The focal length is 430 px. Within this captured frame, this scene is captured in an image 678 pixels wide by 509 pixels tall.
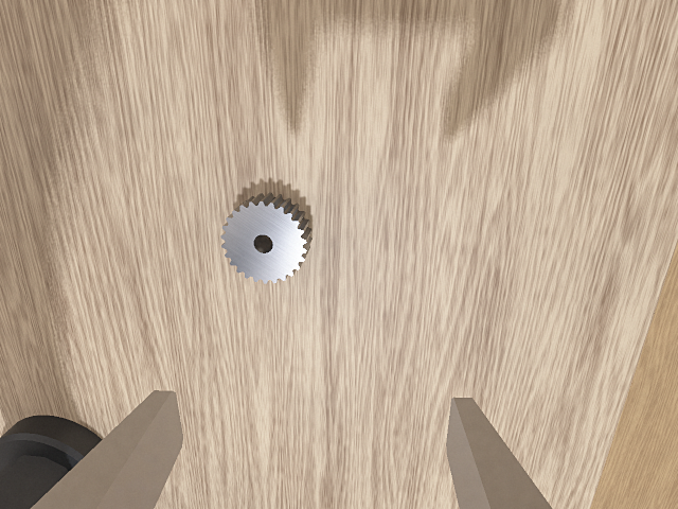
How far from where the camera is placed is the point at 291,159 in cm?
21.8

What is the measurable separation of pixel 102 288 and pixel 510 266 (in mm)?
236

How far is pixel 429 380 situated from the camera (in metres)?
0.258

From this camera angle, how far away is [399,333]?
248 millimetres

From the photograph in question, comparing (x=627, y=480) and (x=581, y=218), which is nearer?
(x=581, y=218)

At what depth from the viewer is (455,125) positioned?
0.667 ft

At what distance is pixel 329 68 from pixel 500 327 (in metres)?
0.163

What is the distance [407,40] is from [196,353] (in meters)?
0.212

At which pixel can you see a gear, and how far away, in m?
(260, 248), 0.222 m

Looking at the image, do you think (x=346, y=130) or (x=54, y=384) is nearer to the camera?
(x=346, y=130)

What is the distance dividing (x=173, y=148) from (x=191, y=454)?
8.33 inches

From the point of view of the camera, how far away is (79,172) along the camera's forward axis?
23.3 cm

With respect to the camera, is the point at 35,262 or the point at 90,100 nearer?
the point at 90,100

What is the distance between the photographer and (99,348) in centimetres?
27.6

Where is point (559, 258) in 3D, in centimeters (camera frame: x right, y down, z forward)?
(11.4, 0.2, 22.1)

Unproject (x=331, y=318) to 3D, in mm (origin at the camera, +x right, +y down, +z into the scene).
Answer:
(-5, 37, 249)

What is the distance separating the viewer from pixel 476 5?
185 millimetres

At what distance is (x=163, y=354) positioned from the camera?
27.2 centimetres
